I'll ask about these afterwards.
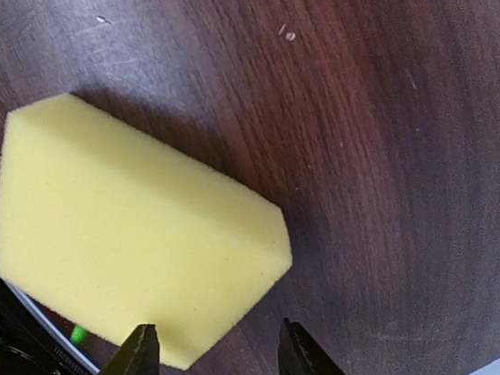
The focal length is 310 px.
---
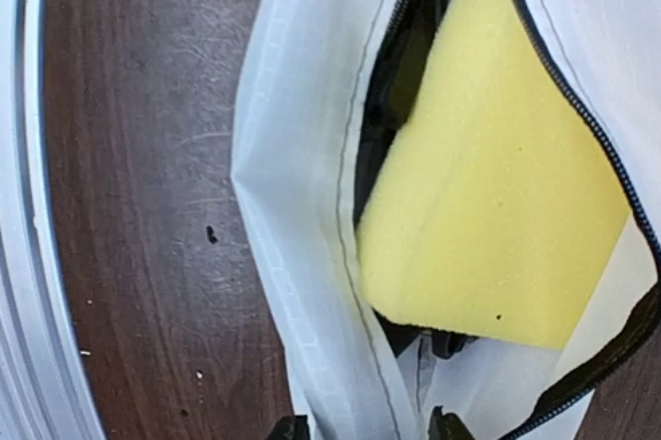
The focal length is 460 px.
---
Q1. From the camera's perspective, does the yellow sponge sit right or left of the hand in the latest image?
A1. right

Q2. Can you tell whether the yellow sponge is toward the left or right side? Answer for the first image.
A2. left

